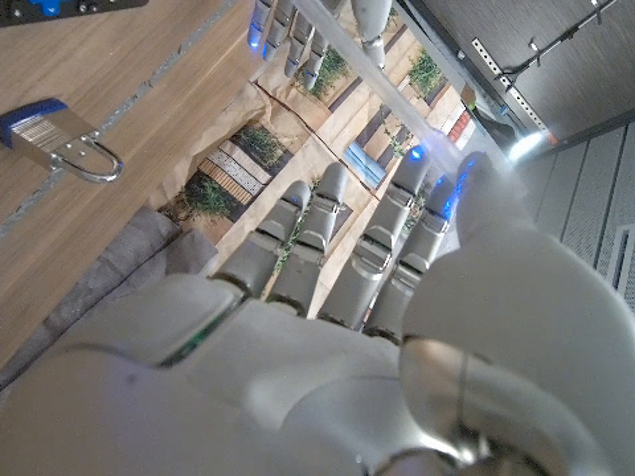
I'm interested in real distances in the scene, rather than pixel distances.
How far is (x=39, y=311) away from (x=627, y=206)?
2.123 m

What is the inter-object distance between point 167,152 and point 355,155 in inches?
16.43

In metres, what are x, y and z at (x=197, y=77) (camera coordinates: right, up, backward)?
(-0.185, 0.236, -0.506)

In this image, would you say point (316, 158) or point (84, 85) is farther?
point (316, 158)

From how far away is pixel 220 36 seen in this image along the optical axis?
0.490 meters

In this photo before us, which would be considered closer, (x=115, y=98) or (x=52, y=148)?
(x=52, y=148)

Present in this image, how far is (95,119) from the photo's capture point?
1.197 ft

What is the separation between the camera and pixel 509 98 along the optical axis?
1846mm

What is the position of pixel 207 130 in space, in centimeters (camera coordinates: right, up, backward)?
(-23.2, 21.5, -68.2)

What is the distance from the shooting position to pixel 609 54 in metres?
1.366

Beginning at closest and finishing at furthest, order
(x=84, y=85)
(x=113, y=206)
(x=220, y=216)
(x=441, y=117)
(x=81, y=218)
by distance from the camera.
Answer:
(x=84, y=85), (x=81, y=218), (x=113, y=206), (x=220, y=216), (x=441, y=117)

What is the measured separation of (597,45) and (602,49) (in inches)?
1.37

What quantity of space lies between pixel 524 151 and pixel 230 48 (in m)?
2.328

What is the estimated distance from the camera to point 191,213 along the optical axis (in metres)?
0.642

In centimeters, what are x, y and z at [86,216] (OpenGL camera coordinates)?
(-32.7, 2.8, -47.5)

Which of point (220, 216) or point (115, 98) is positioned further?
point (220, 216)

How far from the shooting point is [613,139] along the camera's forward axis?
155.7 cm

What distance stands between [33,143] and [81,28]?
3.85 inches

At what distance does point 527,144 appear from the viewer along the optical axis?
201.6 centimetres

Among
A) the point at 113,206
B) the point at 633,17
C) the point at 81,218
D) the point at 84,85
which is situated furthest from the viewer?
the point at 633,17

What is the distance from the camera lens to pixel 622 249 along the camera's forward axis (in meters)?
1.183

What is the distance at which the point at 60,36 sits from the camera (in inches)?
10.66

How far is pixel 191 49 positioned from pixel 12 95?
233 mm
